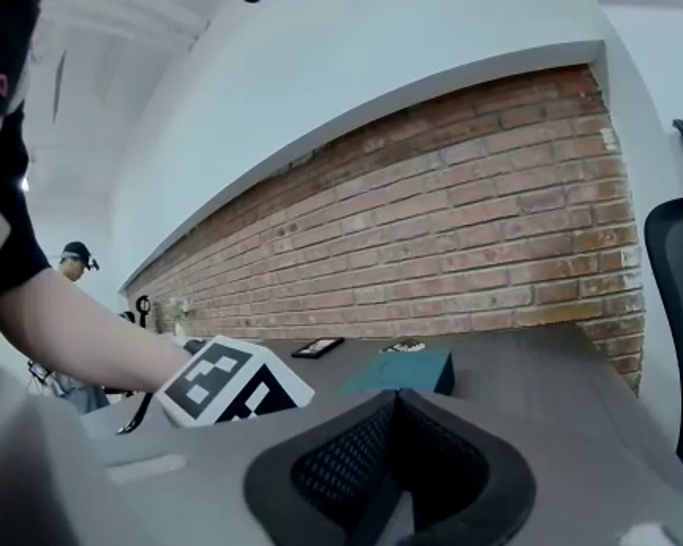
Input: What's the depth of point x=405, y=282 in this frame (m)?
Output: about 0.671 m
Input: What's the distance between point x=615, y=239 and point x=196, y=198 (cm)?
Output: about 158.6 cm
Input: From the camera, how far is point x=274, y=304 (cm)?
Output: about 103.0 cm
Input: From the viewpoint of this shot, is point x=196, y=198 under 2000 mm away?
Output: yes
